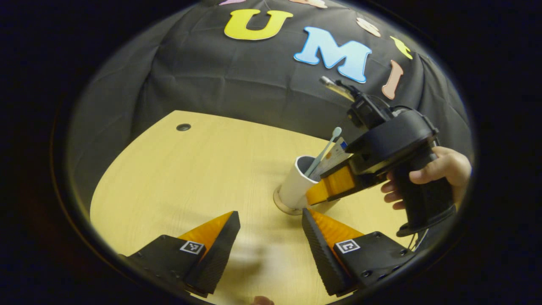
depth of the pale wooden desktop located at (203,178) (millimetres): 296
depth of the white cup located at (296,187) (millimetres): 244
depth of the surface at (199,142) (millimetres): 398
depth of the surface at (285,176) (millimetres): 381
depth of the surface at (342,126) (millimetres): 724
